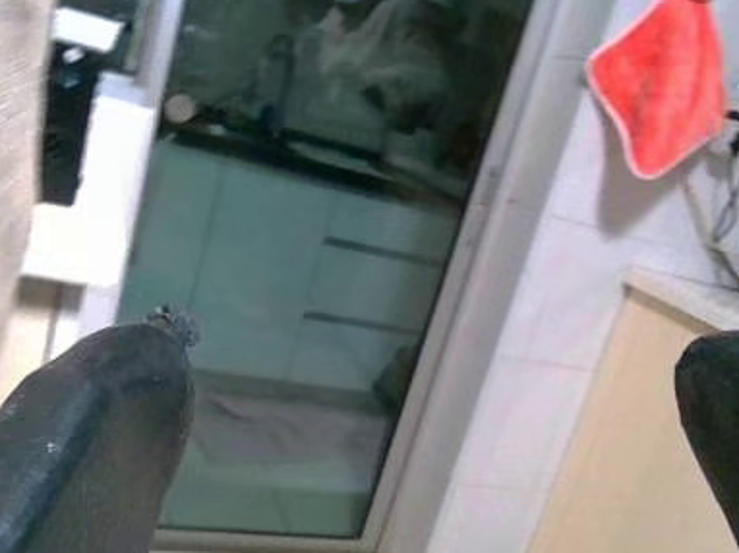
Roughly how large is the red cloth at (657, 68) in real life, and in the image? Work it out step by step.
Actual size: about 20.1 cm
Opposite edges: (627, 30), (711, 137)
Size in the image = sqrt((711 - 627)^2 + (137 - 30)^2) = 136 px
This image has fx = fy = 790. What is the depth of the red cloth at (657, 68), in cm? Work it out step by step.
Depth = focal length * actual size / size in the image = 790 * 20.1 / 136 = 116.8 cm
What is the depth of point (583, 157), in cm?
117.9
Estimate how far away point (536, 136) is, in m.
1.213
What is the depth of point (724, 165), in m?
1.246
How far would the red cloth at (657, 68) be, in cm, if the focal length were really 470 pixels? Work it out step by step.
Depth = focal length * actual size / size in the image = 470 * 20.1 / 136 = 69.5 cm
